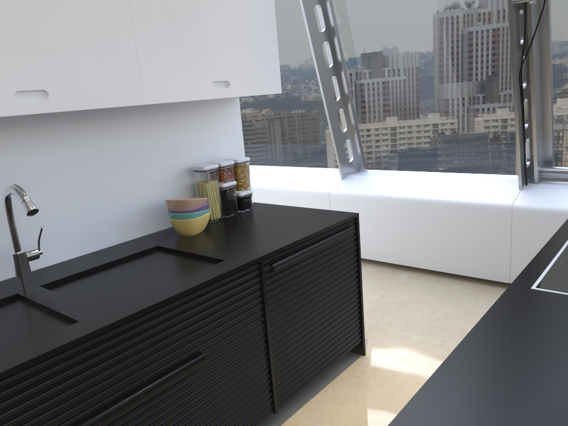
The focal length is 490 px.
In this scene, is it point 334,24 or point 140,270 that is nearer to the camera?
point 140,270

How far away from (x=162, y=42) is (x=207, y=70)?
0.28m

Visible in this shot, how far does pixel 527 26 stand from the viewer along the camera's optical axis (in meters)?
3.26

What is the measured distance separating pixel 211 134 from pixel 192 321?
1.37 metres

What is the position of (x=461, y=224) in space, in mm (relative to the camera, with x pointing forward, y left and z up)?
(3678, -1329, -89)

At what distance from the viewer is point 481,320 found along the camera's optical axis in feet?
4.53

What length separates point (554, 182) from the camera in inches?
140

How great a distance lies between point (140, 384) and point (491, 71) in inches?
125

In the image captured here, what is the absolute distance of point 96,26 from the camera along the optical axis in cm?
193

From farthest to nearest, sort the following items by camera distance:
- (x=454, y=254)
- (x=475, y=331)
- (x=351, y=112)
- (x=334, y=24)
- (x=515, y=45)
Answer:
(x=351, y=112) → (x=334, y=24) → (x=454, y=254) → (x=515, y=45) → (x=475, y=331)

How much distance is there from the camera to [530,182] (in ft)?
11.9

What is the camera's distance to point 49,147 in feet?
7.13

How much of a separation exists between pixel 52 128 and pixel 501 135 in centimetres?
312

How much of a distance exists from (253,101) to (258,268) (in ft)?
11.0

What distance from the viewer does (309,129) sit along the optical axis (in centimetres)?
486

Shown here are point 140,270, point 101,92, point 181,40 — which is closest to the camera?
point 101,92

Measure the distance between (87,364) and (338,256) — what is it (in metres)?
1.40

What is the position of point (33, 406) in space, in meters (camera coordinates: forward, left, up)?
(1.41, 0.72, -0.55)

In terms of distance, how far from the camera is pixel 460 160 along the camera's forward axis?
13.3 ft

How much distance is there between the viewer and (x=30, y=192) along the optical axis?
2.13 meters

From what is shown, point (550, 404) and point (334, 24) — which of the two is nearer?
point (550, 404)

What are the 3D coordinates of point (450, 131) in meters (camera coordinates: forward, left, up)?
(3.98, -1.35, 0.66)
